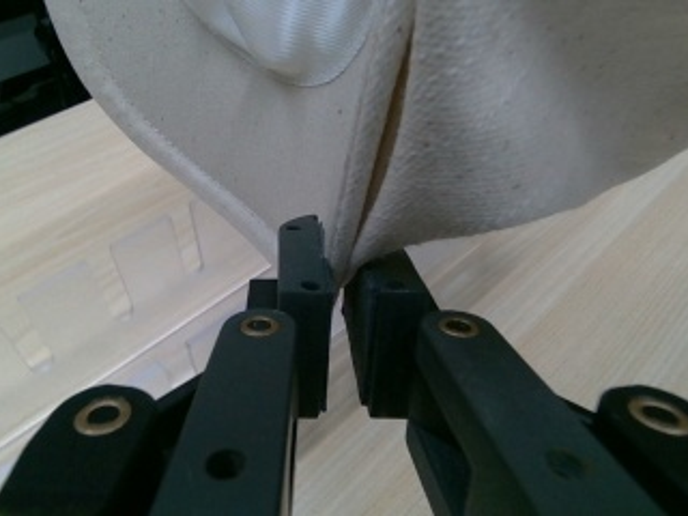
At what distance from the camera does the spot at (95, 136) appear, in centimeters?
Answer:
Its depth is about 36.8 cm.
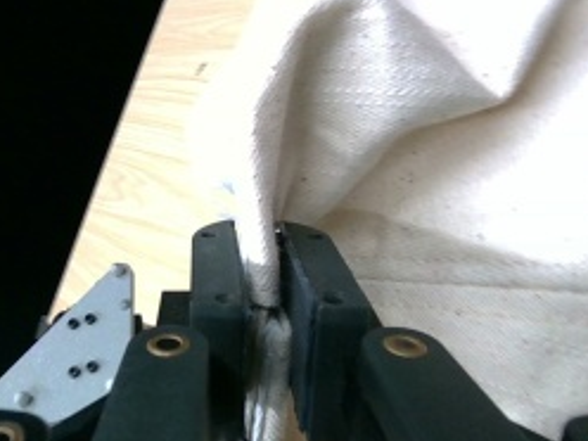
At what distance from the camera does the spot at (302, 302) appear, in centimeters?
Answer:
Its depth is about 8.4 cm.
